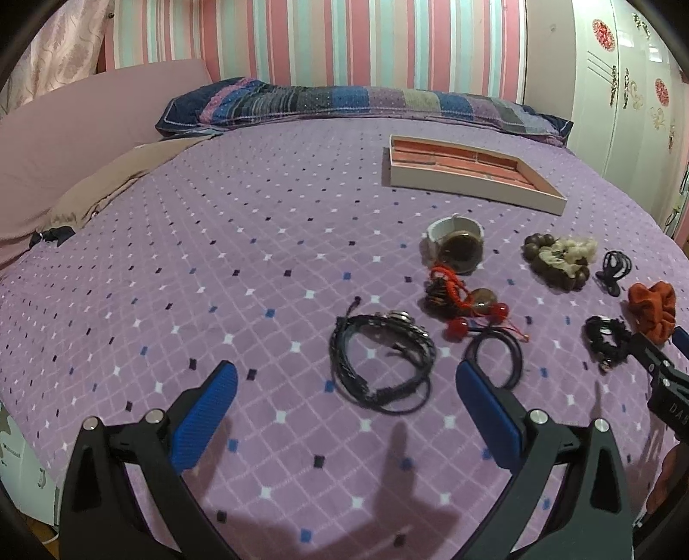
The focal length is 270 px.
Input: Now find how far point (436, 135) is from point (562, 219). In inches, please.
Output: ~21.4 inches.
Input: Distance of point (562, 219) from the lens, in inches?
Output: ~13.4 inches.
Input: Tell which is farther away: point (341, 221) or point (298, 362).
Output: Point (341, 221).
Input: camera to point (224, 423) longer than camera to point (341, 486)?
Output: Yes.
